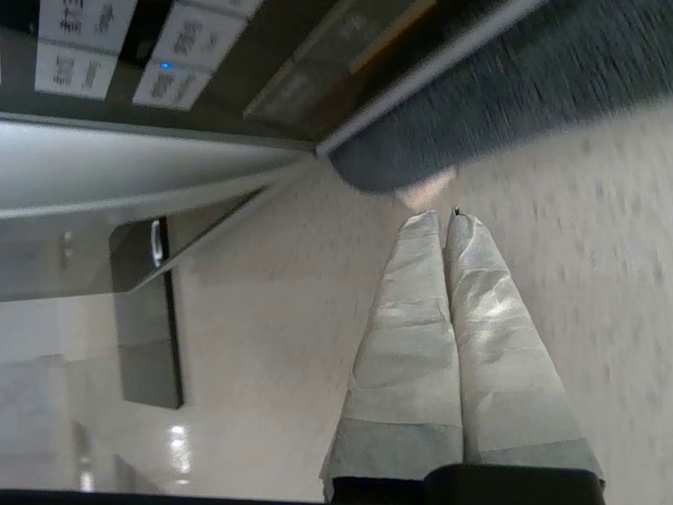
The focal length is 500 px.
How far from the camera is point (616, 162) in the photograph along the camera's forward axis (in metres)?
0.112

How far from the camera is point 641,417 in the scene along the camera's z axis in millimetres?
112

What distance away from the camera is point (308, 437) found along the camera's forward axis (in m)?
0.272

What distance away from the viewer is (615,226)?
0.374ft

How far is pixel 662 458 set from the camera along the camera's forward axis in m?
0.108

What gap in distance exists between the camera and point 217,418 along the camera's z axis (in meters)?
0.388

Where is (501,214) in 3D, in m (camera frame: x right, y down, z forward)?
(0.049, -0.011, 0.142)

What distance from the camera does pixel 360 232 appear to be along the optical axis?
0.211 metres

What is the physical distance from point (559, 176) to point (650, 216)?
0.025 meters

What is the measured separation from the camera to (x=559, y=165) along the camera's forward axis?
123mm

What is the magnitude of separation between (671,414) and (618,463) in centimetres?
2.2

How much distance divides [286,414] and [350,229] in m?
0.132

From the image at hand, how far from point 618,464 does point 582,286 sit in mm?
46

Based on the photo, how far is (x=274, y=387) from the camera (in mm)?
302

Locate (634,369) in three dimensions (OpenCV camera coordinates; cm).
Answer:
(7.3, 2.9, 11.2)

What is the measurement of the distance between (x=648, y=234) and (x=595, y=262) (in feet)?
0.049

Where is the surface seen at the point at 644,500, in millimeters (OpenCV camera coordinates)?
(76, 61, 113)

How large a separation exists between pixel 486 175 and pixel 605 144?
37mm
